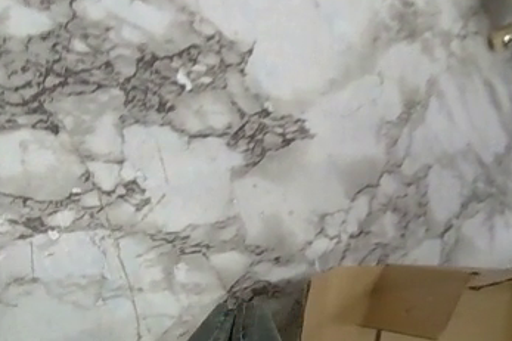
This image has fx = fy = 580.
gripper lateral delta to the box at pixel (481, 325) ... Right 14.9 centimeters.
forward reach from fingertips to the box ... 11.8 centimeters.
